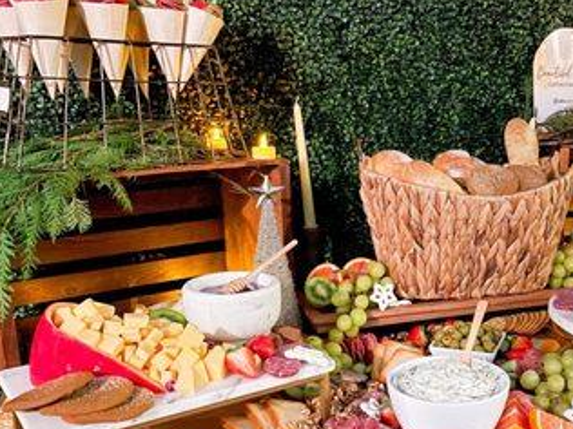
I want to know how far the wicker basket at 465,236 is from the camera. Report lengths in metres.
1.394 m
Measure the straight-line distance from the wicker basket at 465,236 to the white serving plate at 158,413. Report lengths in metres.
0.498 m
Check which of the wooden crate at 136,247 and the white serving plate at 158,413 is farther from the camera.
The wooden crate
